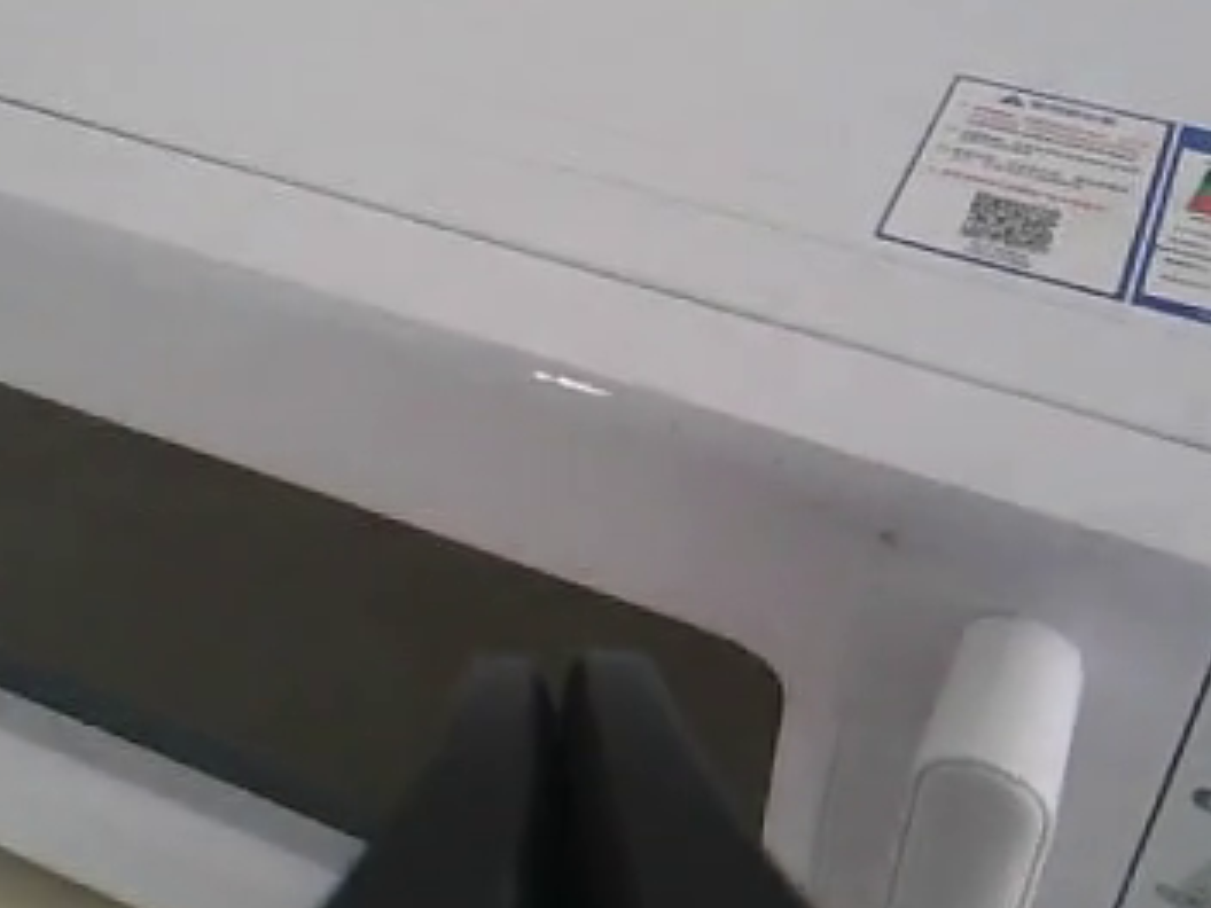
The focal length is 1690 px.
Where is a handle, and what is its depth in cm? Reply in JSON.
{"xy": [975, 827], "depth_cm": 24.7}
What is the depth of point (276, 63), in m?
0.369
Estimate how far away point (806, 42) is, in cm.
37.4
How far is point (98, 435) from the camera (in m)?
0.360
